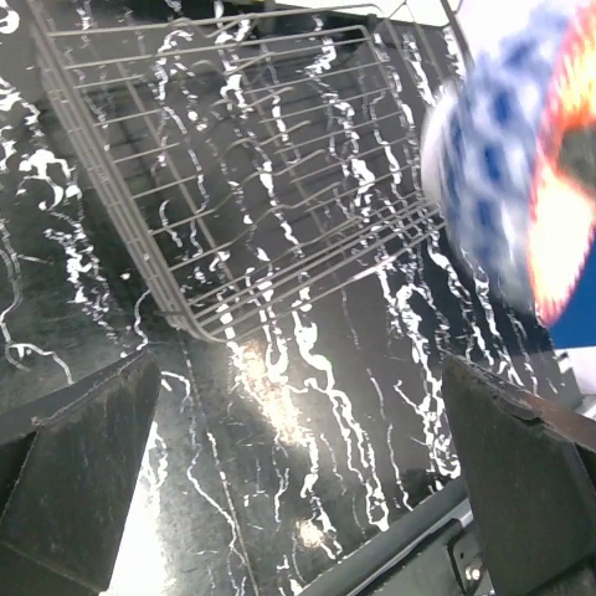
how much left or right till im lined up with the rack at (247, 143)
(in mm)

Left 58mm.

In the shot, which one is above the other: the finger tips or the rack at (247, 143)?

The rack at (247, 143).

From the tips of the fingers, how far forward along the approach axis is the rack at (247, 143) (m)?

0.328m.

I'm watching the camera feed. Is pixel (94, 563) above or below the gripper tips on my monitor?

Below.

